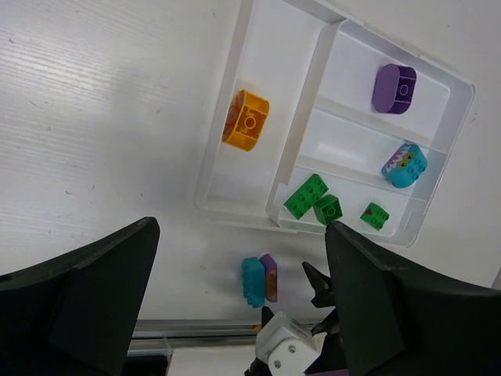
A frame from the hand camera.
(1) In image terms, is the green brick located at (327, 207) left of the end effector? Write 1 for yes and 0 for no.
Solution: 0
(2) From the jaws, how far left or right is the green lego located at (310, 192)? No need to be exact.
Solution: right by 9 centimeters
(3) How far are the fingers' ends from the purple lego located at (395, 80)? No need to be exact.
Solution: approx. 35 centimeters
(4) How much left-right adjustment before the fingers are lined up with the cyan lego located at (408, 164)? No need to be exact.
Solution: right by 23 centimeters
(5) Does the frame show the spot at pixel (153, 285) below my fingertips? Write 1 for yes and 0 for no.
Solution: 1
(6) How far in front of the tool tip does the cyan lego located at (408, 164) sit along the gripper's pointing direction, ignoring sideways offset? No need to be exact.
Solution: approx. 23 centimeters
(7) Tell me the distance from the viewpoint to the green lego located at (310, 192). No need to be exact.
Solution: approx. 43 centimeters
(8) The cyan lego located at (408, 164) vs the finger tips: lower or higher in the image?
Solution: higher
